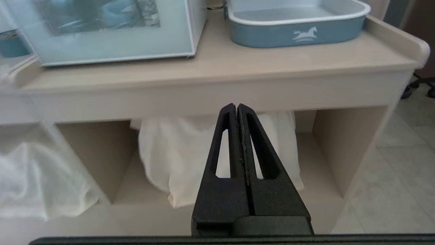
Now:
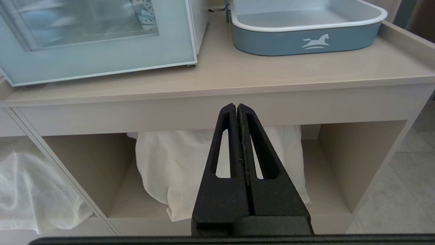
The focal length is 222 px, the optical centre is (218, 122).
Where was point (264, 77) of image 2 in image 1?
[258, 65]
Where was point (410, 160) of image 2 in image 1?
[403, 153]
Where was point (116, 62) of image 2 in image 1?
[123, 54]
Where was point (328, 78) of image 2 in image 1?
[315, 66]
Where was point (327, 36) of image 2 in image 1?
[315, 29]
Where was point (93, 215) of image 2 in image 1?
[98, 202]
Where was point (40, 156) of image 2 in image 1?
[49, 145]
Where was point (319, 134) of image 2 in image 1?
[314, 127]
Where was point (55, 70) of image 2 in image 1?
[66, 61]
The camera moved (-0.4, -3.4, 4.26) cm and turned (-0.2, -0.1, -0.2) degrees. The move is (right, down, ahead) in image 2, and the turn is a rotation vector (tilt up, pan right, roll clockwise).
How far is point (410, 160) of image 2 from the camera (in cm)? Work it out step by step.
Same point in image 1: (403, 153)
Lens distortion: small
Corrected for the turn = (403, 153) rotated by (0.2, 0.1, 0.2) degrees = (403, 153)
Shift in x = 403 − 410 = -7 px, too small to triangulate
Depth by eye ≈ 126.8 cm
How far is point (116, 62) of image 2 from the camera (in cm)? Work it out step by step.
Same point in image 1: (123, 54)
Lens distortion: small
Corrected for the turn = (123, 54) rotated by (0.2, 0.1, 0.2) degrees = (124, 53)
Shift in y = 53 − 62 = -9 px, too small to triangulate
Depth by eye ≈ 46.0 cm
